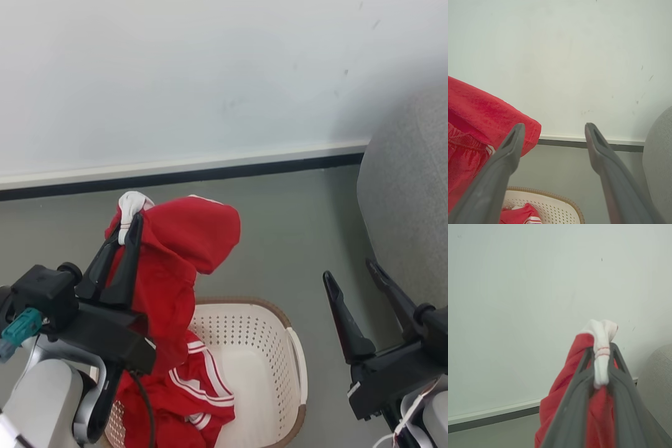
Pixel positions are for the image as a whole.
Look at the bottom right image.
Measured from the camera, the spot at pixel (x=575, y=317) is 57 cm away.
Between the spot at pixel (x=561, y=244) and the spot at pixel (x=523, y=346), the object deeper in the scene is the spot at pixel (x=523, y=346).
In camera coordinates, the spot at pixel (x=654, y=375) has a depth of 51 cm.
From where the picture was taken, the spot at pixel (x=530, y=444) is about 57 cm away.
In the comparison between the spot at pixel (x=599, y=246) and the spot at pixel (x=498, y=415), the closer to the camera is the spot at pixel (x=599, y=246).
